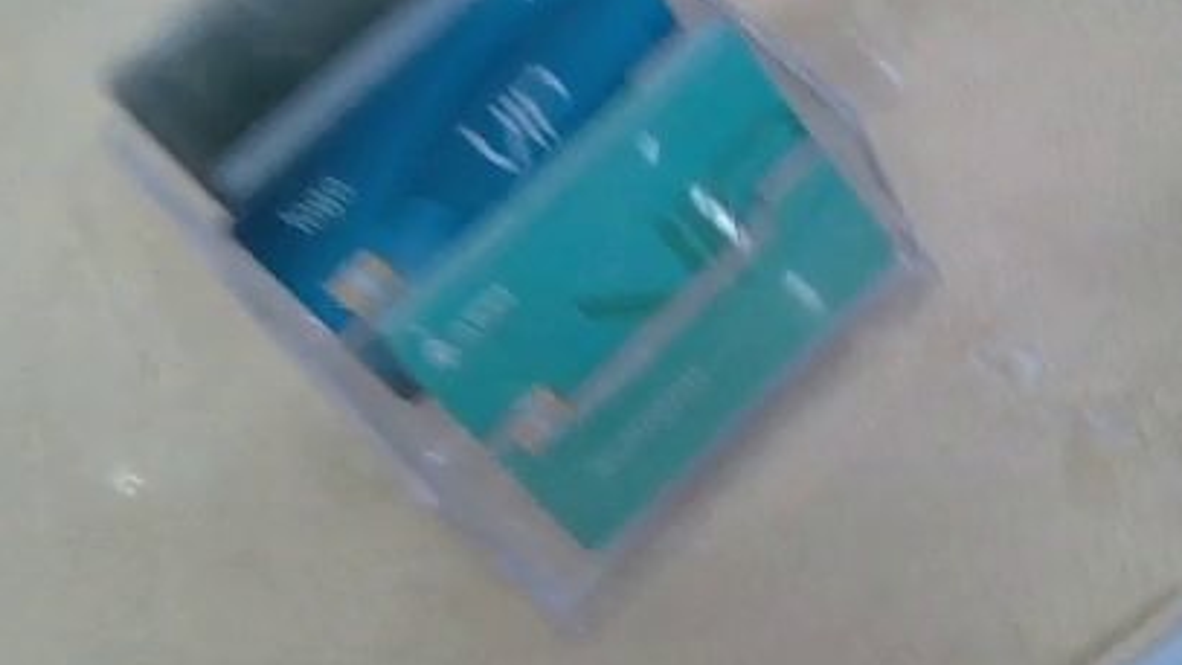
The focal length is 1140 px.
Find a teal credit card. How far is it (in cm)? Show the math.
Position in the image: (643, 294)
Edge pixels: (486, 445), (808, 134)
Apparent size = sqrt((808 - 486)^2 + (445 - 134)^2) = 448 px
True size ≈ 8.4 cm
Depth = focal length * true size / apparent size = 1140 * 8.4 / 448 = 21.4 cm
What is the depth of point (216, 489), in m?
0.252
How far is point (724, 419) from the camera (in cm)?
22.5
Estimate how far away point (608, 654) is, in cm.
21.8
